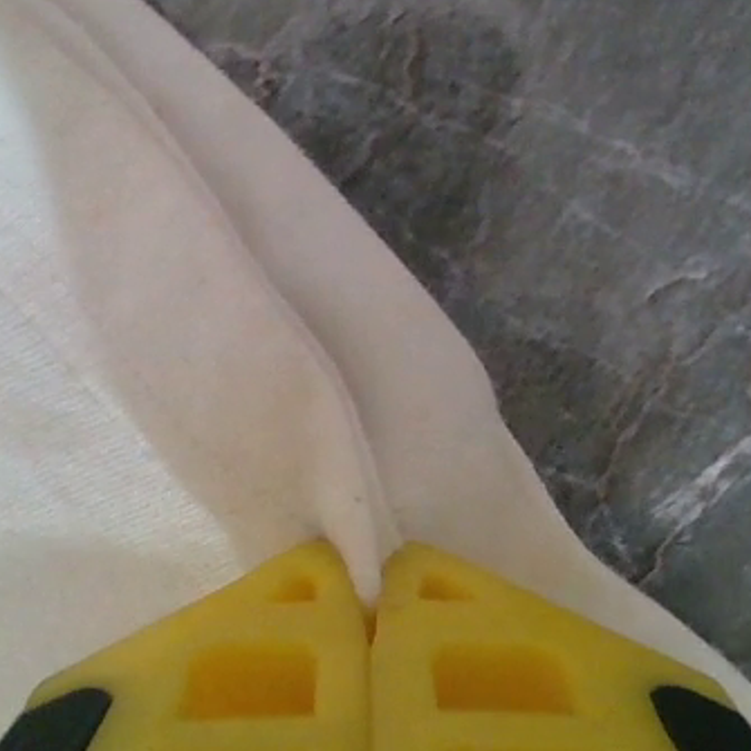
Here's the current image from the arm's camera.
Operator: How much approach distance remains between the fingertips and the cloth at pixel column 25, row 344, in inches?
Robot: 0.3 inches
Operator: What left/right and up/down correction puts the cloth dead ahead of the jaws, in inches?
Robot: left 1.4 inches and up 1.0 inches
